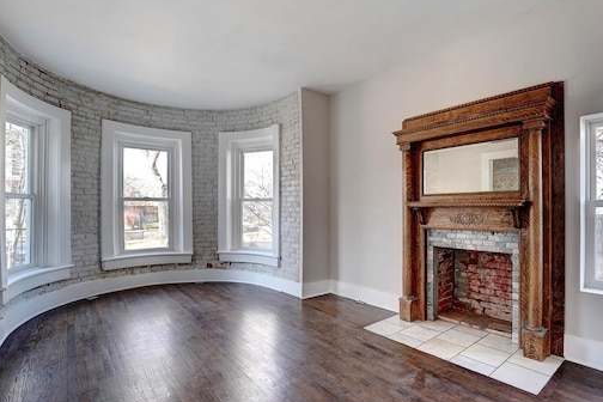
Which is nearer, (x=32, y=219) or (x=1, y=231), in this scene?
(x=1, y=231)

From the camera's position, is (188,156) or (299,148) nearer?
(299,148)

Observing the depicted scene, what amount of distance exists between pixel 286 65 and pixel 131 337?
11.0 feet

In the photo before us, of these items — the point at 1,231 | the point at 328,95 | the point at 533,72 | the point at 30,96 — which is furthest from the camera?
the point at 328,95

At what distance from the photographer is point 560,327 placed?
250 cm

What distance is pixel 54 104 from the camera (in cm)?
444

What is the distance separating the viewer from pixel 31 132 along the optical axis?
432cm

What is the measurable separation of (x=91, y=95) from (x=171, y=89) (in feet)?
3.82

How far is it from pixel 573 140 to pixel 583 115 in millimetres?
199

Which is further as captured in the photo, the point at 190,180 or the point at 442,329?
the point at 190,180

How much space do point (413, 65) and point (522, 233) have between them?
2.22 m

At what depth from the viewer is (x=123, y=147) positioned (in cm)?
533

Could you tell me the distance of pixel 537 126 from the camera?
8.33ft

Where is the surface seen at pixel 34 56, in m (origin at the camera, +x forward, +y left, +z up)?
(3.89, 2.93, 1.59)

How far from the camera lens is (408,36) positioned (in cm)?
320

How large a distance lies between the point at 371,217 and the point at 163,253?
349 cm

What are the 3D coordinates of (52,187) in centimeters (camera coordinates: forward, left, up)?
(437, 313, 17)

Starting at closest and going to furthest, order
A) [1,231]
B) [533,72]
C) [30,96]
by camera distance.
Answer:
[533,72] < [1,231] < [30,96]

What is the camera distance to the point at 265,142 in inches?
217

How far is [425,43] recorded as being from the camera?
334 cm

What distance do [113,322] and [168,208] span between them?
228cm

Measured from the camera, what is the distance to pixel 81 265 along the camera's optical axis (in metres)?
4.72

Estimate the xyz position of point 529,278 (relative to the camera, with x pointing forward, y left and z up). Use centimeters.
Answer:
(259, -193, -65)
